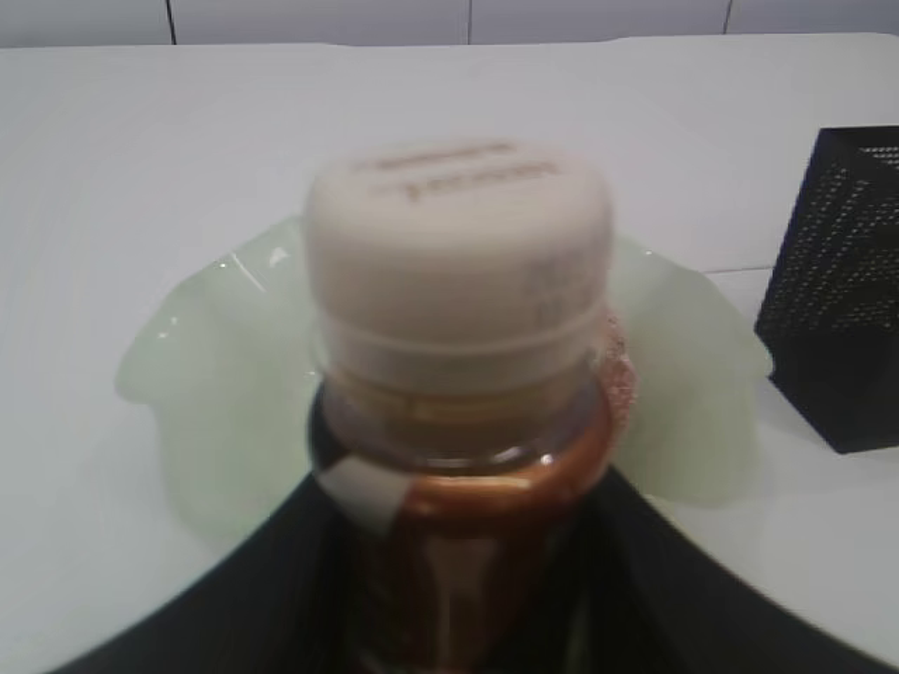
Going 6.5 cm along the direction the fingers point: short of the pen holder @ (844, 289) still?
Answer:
Yes.
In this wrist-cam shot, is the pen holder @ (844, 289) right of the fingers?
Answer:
Yes.
